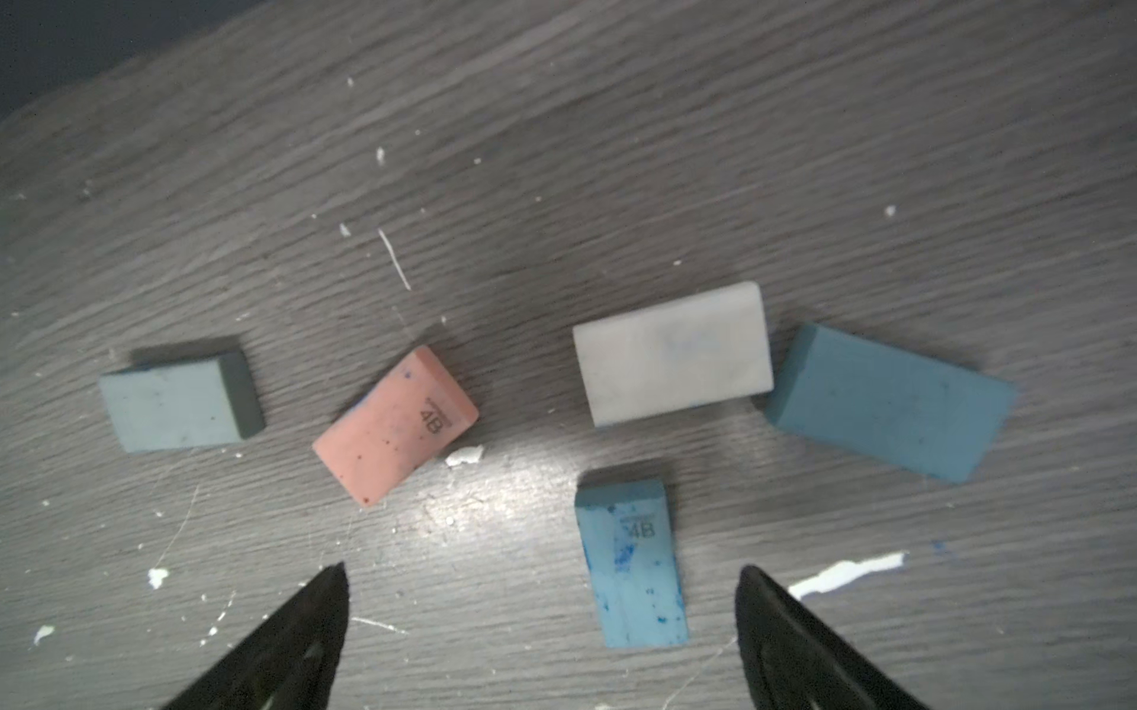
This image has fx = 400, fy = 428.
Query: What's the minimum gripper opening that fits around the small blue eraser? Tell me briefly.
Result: It's about 2.4 centimetres across.
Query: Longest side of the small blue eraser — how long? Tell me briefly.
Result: close to 4.6 centimetres
